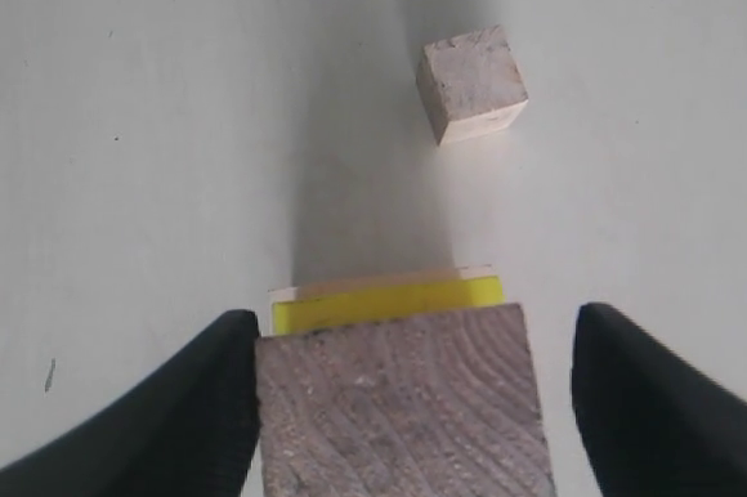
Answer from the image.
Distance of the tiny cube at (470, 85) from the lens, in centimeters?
29 centimeters

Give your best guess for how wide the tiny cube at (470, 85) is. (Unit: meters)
0.05 meters

